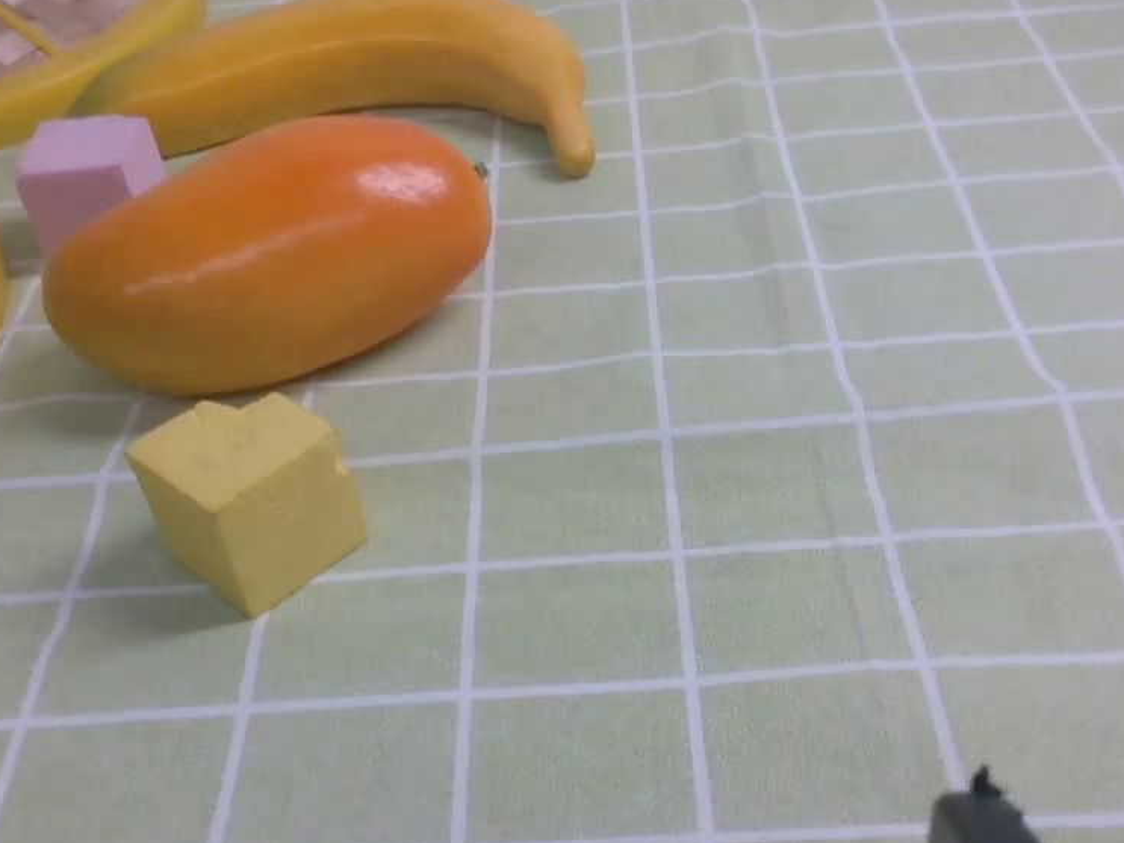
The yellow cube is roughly 4.9cm across.
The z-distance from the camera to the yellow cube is 30.5cm.
